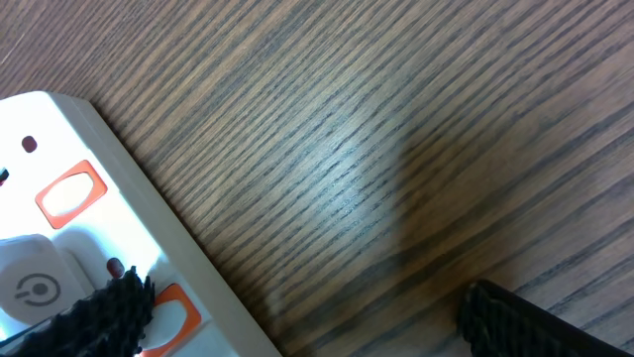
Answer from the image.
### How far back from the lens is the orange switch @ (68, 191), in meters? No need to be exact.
0.11 m

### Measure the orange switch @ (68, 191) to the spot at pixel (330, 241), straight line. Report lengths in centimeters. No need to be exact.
9 cm

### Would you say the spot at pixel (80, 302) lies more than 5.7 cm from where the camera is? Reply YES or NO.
YES

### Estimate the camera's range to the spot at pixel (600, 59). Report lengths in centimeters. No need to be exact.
9 cm

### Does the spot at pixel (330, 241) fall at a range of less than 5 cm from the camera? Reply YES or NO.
NO

